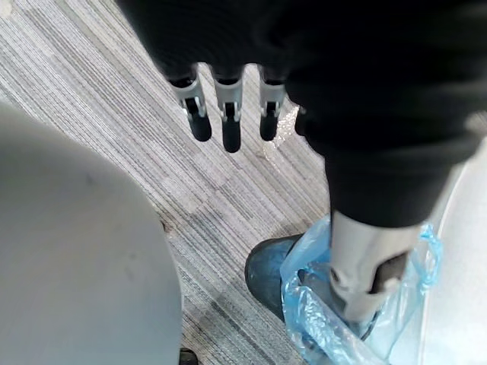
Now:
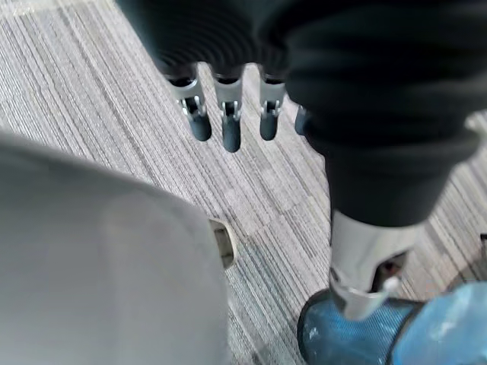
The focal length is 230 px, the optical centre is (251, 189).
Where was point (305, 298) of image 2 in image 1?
[248, 251]
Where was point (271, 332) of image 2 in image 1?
[223, 283]
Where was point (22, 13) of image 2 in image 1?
out of view
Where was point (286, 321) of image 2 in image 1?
[235, 272]
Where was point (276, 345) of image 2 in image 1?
[229, 291]
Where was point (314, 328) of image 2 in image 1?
[253, 271]
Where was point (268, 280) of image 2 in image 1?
[215, 245]
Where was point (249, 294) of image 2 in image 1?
[200, 259]
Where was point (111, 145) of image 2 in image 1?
hidden
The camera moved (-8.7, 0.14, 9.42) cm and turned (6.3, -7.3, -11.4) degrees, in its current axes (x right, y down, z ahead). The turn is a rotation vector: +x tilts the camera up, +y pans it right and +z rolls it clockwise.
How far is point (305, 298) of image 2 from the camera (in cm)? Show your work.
In image 1: (248, 251)
Lens distortion: small
Without the rotation = (248, 251) rotated by (-6.3, 7.3, 11.4) degrees = (262, 280)
Shift in x = 262 - 305 = -43 px
Pixels from centre = 262 - 251 = 11 px
Depth = (focal length × move right - pixels from centre × move ahead) / shift = (230 × (-8.7) - 11 × 9.42) / (-43) = (-2001 - 103.62) / (-43) = -2104.62 / (-43) = 48.9 cm
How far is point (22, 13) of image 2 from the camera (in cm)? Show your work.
In image 1: out of view, so can't triangulate
Depth by eye ≈ 45.6 cm
